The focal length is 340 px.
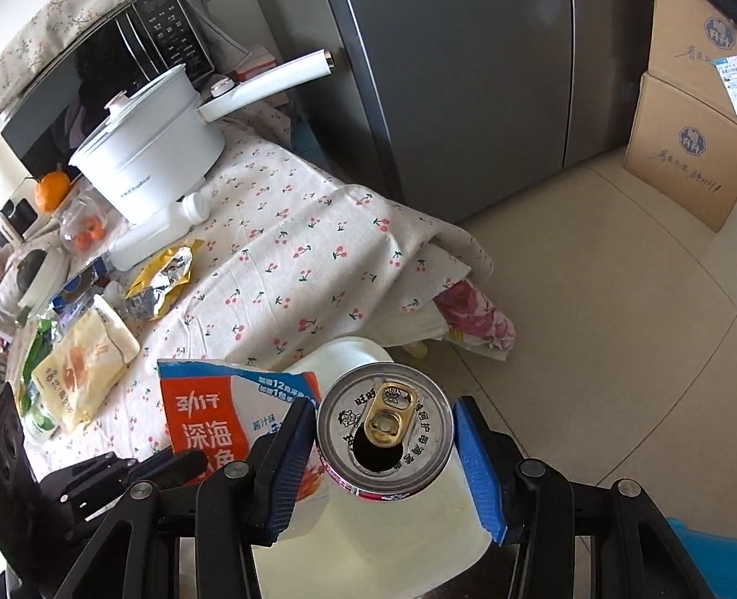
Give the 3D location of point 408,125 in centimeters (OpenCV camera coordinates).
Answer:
(5.3, -24.5, 43.0)

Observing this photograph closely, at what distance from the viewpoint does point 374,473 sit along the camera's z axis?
93 millimetres

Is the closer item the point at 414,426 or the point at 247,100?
the point at 414,426

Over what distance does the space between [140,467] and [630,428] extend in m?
0.606

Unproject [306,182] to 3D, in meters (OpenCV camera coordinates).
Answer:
(-0.070, -0.130, 0.359)

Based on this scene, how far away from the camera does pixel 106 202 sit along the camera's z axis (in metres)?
0.488

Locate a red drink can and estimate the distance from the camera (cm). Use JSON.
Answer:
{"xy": [383, 427], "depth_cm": 10.2}

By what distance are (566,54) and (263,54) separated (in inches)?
24.55

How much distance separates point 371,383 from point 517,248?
1.933 ft

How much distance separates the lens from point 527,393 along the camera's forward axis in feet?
1.526

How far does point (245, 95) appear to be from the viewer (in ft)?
1.270

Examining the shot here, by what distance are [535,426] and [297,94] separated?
0.860 m

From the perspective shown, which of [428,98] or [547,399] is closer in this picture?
[428,98]

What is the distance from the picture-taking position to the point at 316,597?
206mm

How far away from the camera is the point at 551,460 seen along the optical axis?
40.3cm

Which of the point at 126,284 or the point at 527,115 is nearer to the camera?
the point at 126,284

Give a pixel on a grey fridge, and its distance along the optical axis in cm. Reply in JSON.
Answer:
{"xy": [455, 69], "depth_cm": 38.5}

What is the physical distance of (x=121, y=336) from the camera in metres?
0.296

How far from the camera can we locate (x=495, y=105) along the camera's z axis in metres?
0.456
